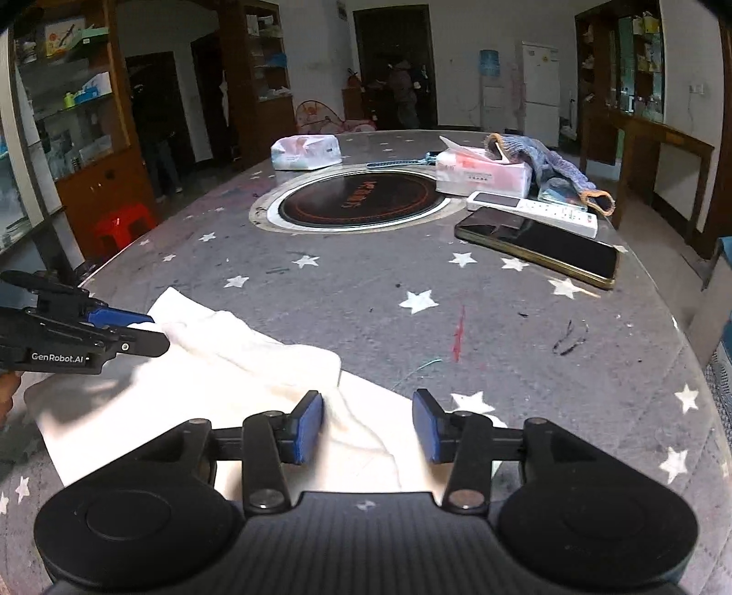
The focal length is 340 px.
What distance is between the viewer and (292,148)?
584 millimetres

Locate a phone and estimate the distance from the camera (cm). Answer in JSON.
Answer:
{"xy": [540, 247], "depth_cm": 27.6}

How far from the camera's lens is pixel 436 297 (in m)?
0.25

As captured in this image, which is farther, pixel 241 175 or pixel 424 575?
pixel 241 175

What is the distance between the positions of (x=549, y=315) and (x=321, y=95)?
4.26 metres

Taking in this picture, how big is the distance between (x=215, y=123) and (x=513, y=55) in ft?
13.23

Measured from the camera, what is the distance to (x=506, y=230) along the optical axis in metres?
0.31

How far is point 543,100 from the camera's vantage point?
10.224ft

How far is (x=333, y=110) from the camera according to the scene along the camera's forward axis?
3.57 metres

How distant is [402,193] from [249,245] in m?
0.22

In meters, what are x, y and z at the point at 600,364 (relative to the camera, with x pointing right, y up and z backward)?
(0.150, -0.030, -0.179)

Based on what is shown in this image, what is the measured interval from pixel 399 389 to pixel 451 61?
4.86m

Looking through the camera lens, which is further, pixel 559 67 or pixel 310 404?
pixel 559 67

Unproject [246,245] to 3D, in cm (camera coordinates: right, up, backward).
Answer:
(-13.3, 8.1, -36.0)

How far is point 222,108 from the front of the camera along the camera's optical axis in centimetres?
343.0

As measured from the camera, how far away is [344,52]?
3378 mm

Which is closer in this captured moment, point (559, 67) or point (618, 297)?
point (618, 297)

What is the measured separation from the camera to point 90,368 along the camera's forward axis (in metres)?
0.15
